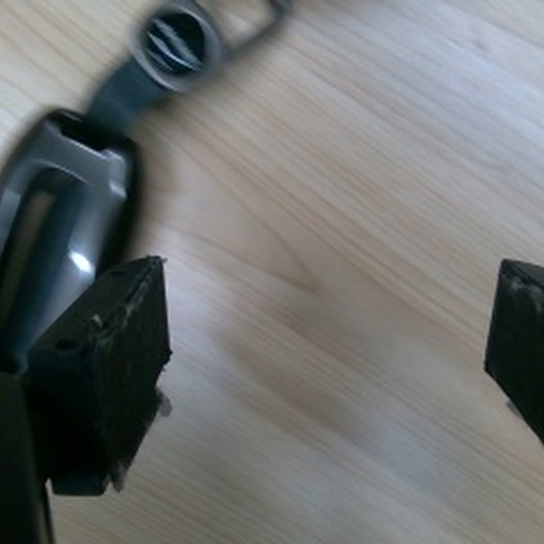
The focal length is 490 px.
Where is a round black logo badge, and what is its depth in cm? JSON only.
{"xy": [175, 44], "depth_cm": 11.8}
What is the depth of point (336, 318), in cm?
14.6
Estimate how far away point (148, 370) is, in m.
0.089
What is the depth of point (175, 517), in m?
0.157
